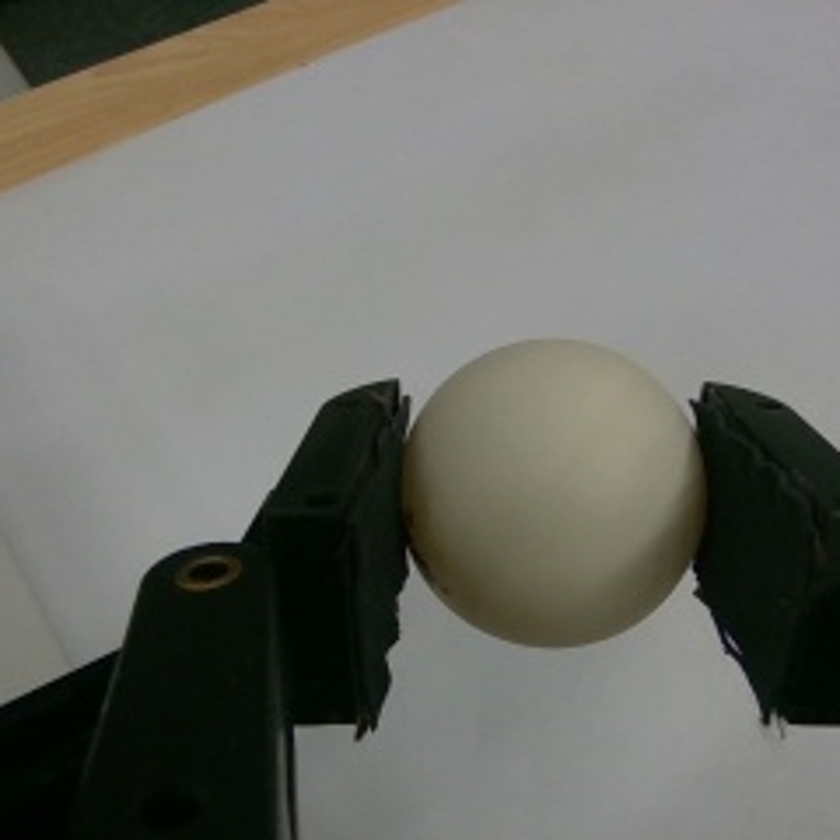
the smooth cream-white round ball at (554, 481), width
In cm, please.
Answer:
3.6 cm
